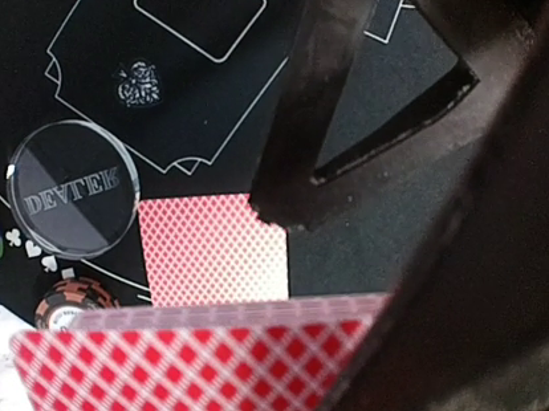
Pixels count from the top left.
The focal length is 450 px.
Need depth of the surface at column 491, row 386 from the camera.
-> 25 mm
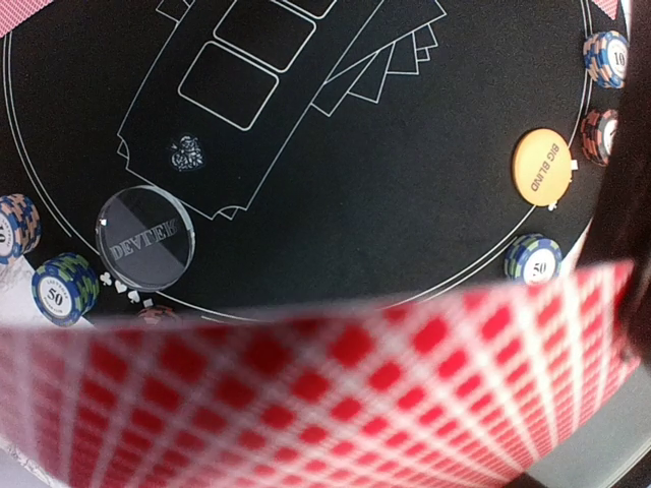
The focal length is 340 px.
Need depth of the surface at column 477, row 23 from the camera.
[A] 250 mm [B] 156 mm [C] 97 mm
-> [B] 156 mm
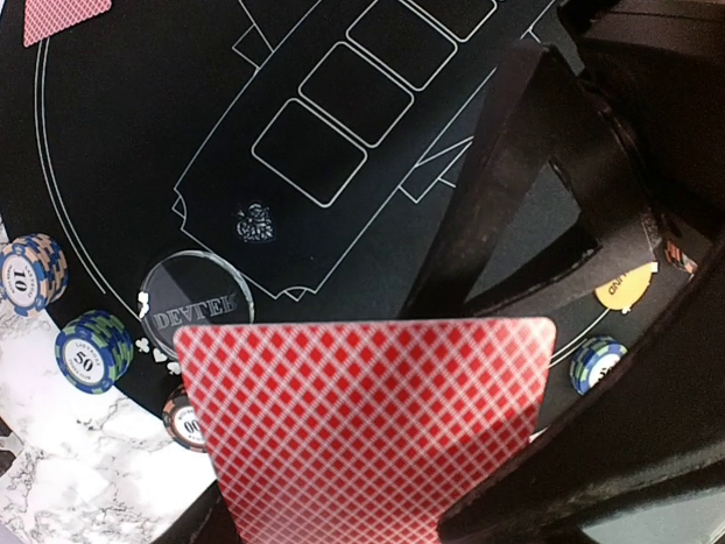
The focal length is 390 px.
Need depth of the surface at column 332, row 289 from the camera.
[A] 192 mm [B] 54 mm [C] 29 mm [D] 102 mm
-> [A] 192 mm
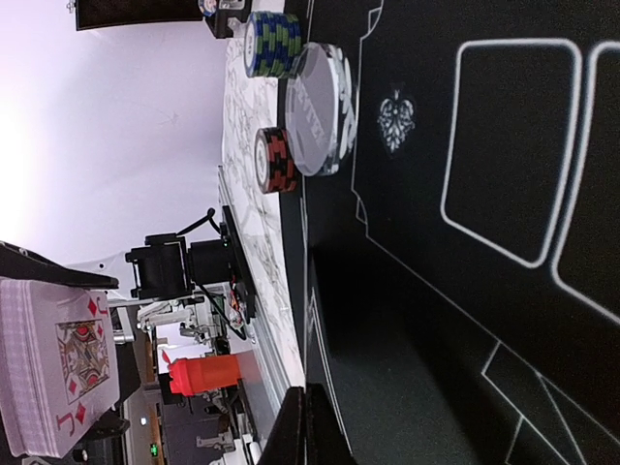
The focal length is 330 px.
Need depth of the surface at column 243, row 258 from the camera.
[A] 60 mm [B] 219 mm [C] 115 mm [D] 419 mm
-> [D] 419 mm
